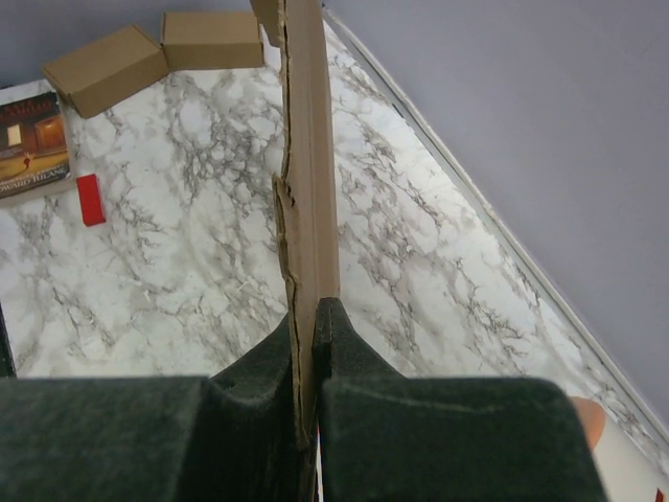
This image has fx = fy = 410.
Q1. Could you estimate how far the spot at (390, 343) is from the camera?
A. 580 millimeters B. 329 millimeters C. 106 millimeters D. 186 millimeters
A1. A.

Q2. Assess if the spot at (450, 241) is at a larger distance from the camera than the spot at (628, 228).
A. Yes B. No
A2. A.

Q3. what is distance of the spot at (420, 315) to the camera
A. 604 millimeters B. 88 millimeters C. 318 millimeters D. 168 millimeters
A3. A.

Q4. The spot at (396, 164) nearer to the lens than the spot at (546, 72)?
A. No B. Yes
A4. A.

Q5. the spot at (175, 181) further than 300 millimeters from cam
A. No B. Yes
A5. B.

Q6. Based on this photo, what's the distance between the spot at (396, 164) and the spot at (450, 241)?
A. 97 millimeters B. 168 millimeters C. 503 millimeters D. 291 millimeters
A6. B.

